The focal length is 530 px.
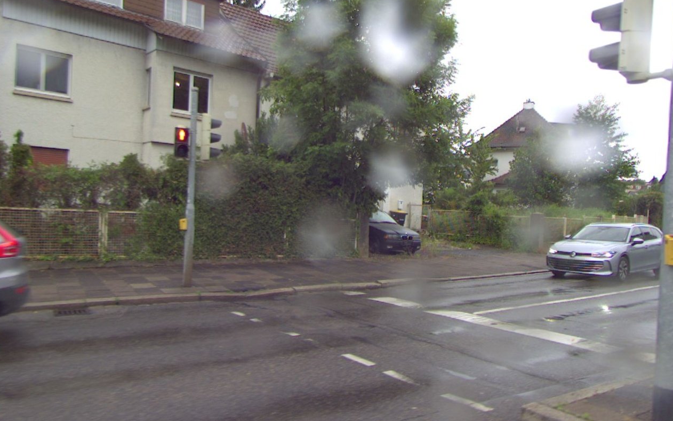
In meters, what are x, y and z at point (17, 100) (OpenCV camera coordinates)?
(-9.51, -3.14, 15.27)

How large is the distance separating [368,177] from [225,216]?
492 centimetres

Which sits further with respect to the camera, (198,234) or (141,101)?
(141,101)

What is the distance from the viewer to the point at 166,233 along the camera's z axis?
40.2ft

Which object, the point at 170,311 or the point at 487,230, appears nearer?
the point at 170,311

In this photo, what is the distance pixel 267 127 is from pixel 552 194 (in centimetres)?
2129

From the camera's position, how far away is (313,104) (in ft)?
47.1

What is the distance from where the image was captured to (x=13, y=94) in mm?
15214

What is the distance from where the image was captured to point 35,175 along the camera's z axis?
10831mm

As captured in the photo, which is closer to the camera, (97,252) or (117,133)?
(97,252)

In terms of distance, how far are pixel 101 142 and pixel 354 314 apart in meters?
9.77

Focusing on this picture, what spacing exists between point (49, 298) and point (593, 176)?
3336 centimetres

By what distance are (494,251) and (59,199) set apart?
14123mm

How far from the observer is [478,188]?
2301 cm

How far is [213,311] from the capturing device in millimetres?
12869

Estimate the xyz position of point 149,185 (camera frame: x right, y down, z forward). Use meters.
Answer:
(-4.45, -0.57, 12.26)

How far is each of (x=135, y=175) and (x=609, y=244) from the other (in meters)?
12.1

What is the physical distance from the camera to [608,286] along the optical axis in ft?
37.6

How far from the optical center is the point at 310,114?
1653 centimetres

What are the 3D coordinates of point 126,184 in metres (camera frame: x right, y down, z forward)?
(-4.95, -0.59, 12.17)

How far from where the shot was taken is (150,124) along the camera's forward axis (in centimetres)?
1714

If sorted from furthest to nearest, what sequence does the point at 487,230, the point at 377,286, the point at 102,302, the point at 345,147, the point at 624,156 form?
the point at 624,156, the point at 487,230, the point at 345,147, the point at 377,286, the point at 102,302

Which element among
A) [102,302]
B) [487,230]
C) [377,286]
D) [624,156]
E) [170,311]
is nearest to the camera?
[102,302]
